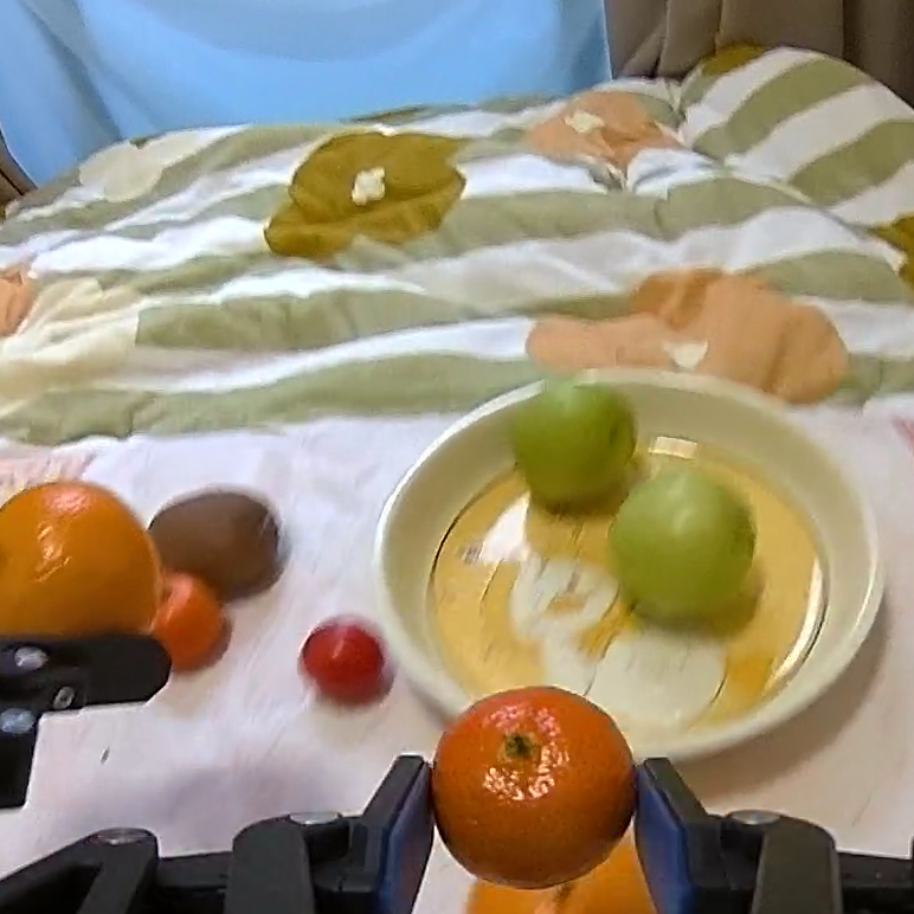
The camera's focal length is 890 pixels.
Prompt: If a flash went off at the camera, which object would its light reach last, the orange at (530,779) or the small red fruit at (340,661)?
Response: The small red fruit

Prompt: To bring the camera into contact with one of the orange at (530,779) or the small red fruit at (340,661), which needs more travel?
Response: The small red fruit

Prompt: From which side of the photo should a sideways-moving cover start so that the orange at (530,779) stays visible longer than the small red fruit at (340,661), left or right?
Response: Left

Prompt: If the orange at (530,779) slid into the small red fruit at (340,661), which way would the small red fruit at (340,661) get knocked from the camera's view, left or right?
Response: Left

